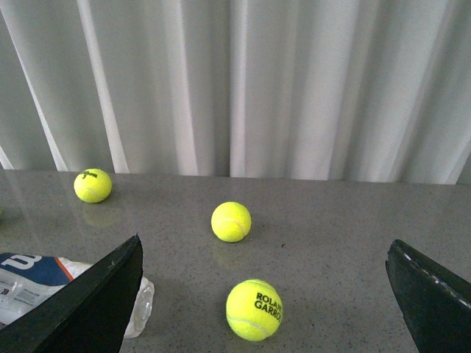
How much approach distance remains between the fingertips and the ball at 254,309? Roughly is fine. about 14 cm
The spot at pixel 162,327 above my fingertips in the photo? no
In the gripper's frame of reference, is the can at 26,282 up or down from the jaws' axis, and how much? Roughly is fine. 18 cm down
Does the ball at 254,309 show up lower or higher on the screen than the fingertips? lower
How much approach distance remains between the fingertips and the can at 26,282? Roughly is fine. about 14 cm
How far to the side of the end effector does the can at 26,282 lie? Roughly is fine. 23 cm to the left
